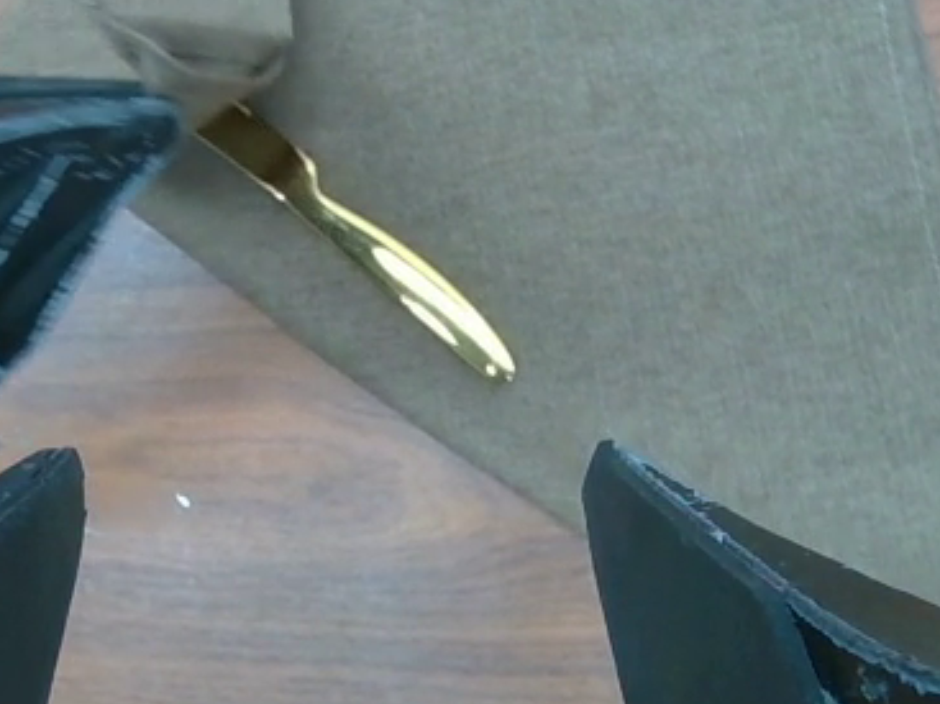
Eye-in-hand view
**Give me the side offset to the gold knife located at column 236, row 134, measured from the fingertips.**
Left: 0.037m.

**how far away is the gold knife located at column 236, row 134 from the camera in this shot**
Approx. 0.370m.

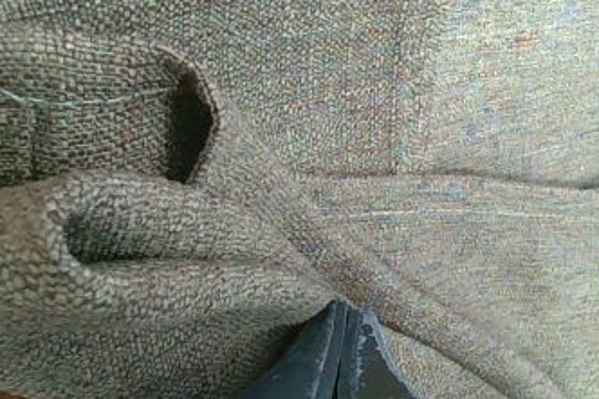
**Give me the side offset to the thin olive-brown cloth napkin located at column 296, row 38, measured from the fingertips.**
Left: 0.008m.

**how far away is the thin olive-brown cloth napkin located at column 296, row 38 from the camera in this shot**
Approx. 0.133m.

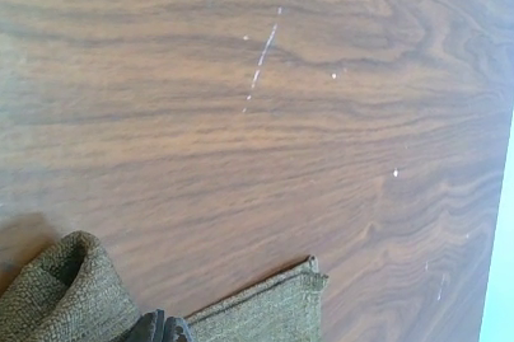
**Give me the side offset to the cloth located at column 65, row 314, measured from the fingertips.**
Left: 0.021m.

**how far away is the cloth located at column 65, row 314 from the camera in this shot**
Approx. 0.114m.

